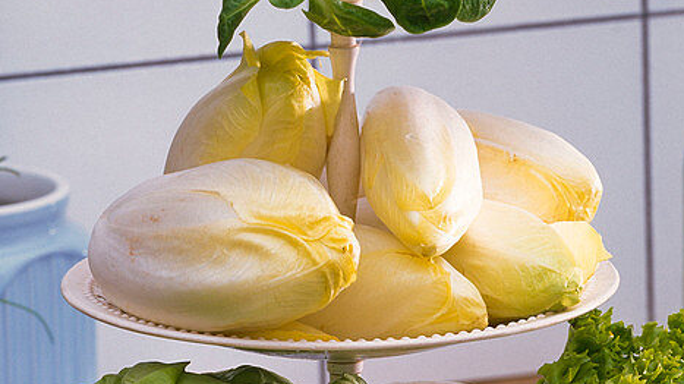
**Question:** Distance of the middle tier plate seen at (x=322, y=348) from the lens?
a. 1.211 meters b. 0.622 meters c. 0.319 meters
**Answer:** a

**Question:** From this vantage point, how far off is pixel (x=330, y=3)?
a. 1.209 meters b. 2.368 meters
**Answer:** a

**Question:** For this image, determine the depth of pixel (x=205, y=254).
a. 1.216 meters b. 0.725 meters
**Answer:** a

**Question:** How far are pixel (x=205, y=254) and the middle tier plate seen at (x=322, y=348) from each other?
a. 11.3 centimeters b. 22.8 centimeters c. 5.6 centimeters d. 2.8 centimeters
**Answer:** c

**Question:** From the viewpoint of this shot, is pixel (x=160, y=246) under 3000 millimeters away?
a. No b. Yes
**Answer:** b

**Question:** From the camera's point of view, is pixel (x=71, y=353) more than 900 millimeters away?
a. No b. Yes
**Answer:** b

